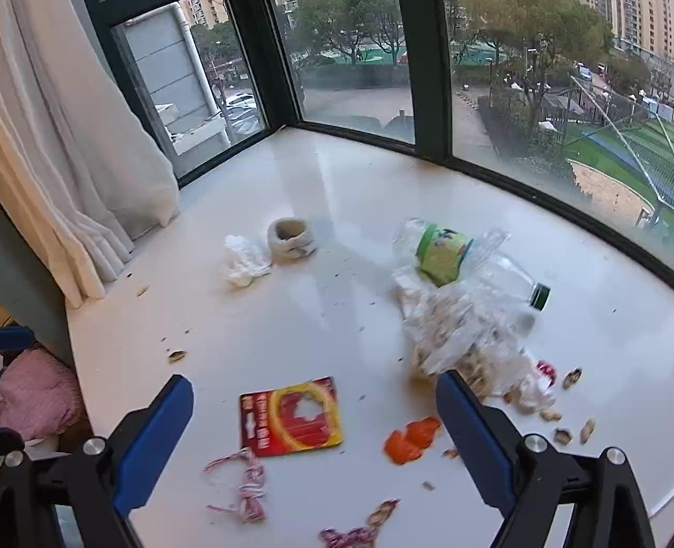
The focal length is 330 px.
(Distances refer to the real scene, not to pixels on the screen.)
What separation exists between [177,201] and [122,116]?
9.75 inches

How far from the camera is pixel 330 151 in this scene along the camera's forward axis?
748 millimetres

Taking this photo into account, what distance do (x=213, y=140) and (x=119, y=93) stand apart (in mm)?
386

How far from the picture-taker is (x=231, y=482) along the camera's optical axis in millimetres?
285

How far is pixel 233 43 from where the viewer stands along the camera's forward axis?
68.3cm

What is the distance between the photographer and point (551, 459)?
5.9cm

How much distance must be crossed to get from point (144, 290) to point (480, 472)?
1.972 ft

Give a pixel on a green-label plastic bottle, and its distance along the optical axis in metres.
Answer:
[447,253], 0.389 metres

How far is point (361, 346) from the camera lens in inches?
15.08

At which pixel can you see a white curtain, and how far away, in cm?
[67,154], 42.1 cm

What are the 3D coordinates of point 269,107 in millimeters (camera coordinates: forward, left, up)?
(854, 189, 493)

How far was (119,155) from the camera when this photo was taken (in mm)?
506

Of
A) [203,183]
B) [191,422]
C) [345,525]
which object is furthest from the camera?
[203,183]

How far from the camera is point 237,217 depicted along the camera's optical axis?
2.036 ft

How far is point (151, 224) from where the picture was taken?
661mm

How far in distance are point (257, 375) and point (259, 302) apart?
11.8 centimetres

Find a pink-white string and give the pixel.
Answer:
[252, 508]

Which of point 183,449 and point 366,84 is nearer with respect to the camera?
point 183,449

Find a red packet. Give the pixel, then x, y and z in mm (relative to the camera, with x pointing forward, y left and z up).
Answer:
[291, 416], at (332, 49, -157)

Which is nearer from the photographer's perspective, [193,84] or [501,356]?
[501,356]

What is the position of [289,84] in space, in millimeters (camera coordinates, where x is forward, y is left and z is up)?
(790, 123, 532)
